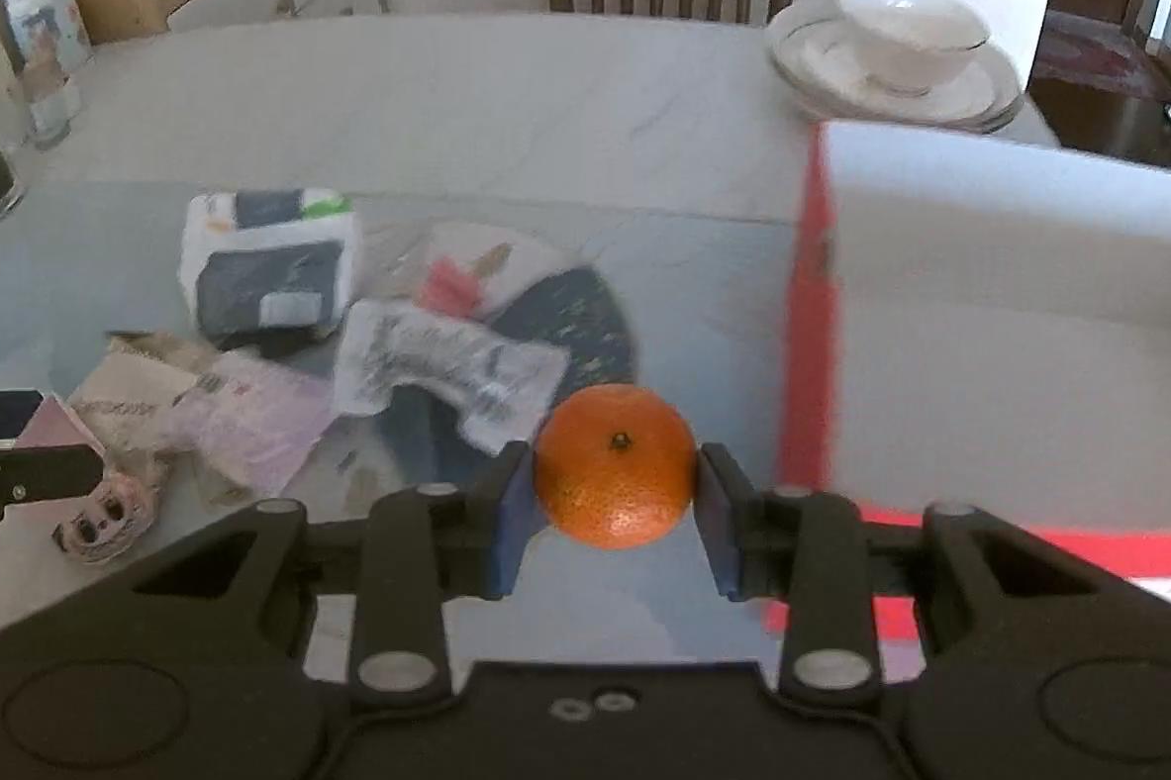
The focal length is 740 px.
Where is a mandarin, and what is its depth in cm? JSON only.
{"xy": [615, 480], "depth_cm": 12.8}
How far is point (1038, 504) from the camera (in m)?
0.296
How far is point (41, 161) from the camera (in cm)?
57.9
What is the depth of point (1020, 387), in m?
0.347
